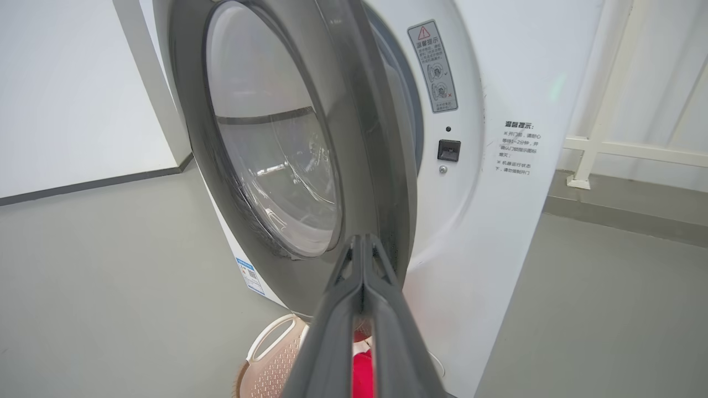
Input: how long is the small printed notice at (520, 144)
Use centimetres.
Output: 5 cm
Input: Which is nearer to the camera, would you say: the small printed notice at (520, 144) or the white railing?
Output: the small printed notice
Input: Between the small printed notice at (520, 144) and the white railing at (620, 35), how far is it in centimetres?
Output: 88 cm
